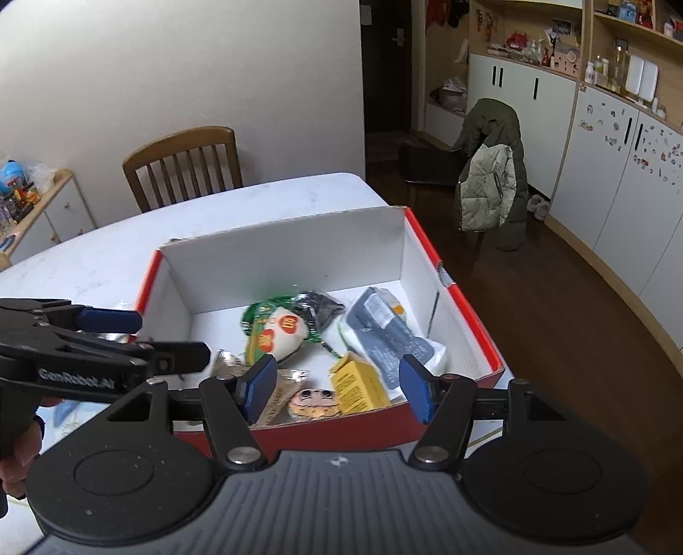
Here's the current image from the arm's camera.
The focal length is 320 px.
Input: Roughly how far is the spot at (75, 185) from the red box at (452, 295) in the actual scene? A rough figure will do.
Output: 145 cm
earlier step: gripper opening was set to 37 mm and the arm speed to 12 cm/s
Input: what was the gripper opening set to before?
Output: 37 mm
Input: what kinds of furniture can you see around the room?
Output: a table, chairs and cabinets
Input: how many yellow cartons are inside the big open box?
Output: there's just one yellow carton.
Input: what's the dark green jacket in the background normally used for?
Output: it's worn to keep warm when it's cold.
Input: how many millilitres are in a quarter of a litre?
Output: a quarter of a litre is 250 millilitres.
